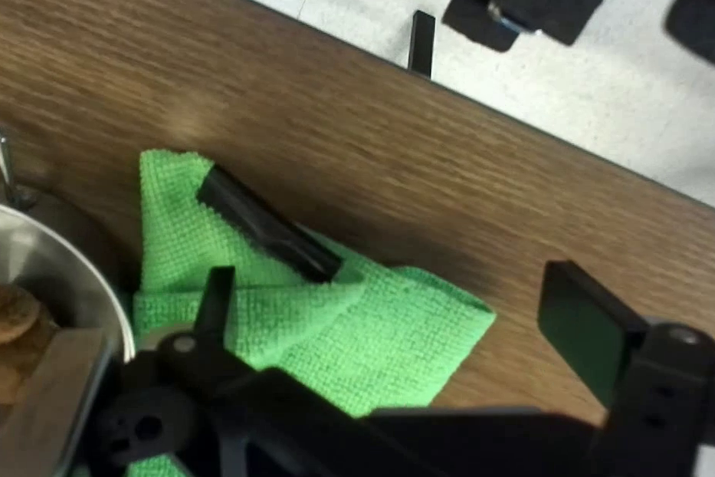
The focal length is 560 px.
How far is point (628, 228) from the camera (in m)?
0.187
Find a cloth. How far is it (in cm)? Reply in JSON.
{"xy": [397, 330], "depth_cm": 18.8}
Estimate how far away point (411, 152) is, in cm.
17.6
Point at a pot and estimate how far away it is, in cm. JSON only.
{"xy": [55, 265], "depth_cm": 18.4}
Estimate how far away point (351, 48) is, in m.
0.164
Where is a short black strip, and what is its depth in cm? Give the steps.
Location: (269, 226)
Edges: (203, 180), (333, 279)
Apparent size = sqrt((333 - 203)^2 + (279 - 180)^2) = 163 px
Actual size ≈ 5.1 cm
Depth = focal length * actual size / apparent size = 560 * 5.1 / 163 = 17.5 cm
